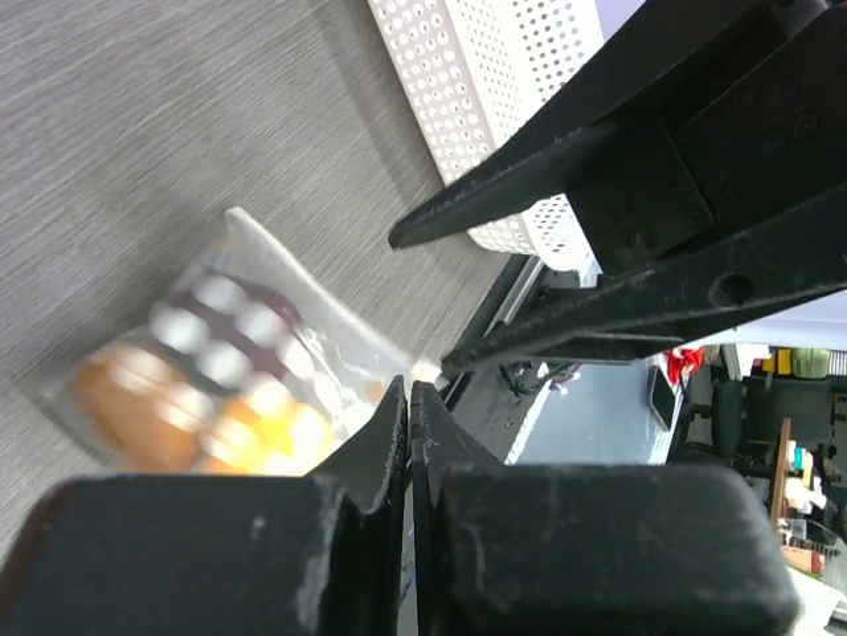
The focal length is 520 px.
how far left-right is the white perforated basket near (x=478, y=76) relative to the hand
Something like 4.3 cm to the right.
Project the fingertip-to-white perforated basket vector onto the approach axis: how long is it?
Around 27.8 cm to go.
